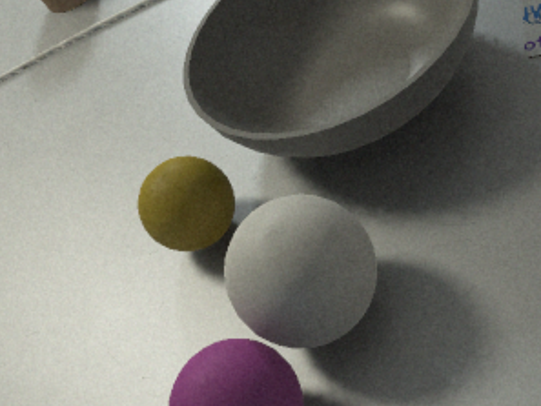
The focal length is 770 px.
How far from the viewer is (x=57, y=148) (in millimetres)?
463

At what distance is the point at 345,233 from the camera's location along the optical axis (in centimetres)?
26.9

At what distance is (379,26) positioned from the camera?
38.8 centimetres

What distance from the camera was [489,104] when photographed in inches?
13.01

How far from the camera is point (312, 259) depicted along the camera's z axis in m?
0.261

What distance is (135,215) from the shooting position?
39.5 centimetres

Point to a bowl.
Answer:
(336, 35)

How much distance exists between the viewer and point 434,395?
266 mm

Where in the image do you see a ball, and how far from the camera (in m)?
(301, 272), 0.260 m
